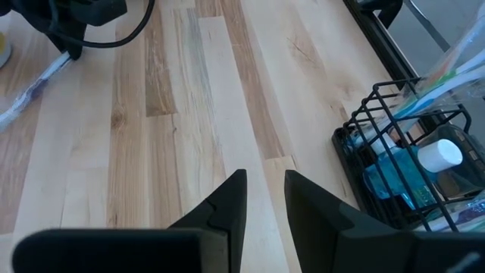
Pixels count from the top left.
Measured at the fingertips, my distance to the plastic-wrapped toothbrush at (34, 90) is 36.8 cm.
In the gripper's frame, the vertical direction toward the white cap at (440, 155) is down.
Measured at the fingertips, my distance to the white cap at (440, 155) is 17.2 cm.
